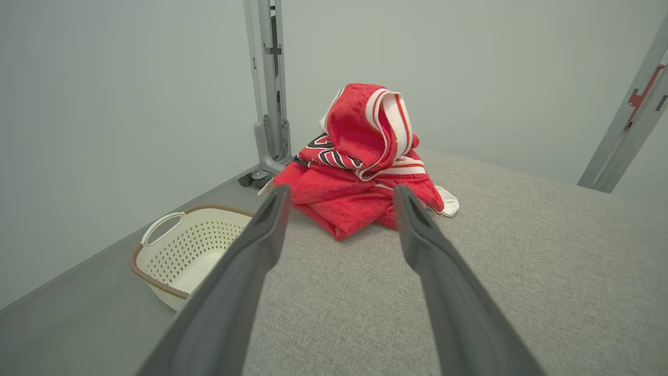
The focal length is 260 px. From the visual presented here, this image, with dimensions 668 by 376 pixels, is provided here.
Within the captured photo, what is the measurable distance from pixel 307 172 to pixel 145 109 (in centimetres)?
53.2

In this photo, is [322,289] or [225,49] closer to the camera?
[322,289]

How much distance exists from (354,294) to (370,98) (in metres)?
0.191

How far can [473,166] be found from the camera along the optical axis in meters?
0.449

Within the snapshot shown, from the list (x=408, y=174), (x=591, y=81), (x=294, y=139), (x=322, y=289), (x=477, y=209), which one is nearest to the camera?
(x=322, y=289)

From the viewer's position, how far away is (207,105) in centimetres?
73.6

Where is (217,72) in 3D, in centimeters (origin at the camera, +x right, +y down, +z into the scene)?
(-33.6, -30.9, 73.4)

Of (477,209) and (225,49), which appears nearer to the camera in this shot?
(477,209)

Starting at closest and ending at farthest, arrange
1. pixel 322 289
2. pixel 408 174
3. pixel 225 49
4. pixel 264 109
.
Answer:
pixel 322 289 < pixel 408 174 < pixel 225 49 < pixel 264 109

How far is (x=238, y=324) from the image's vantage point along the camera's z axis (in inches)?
2.40

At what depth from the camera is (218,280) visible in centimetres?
6.4

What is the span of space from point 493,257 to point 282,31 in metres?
0.900

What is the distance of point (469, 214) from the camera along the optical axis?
1.069 ft

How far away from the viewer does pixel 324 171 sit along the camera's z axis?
294mm

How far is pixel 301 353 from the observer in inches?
7.76

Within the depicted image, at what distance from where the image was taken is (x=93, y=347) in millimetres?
464

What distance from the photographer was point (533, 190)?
0.378 metres

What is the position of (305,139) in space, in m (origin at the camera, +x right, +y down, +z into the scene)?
(-0.109, -0.160, 1.016)

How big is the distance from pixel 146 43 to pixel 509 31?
2.768 ft

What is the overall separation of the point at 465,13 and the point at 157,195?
92.7 centimetres

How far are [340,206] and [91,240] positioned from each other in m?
0.647

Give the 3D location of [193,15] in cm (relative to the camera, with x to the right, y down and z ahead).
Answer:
(-35.3, -41.4, 62.8)

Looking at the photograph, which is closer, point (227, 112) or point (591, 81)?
point (591, 81)
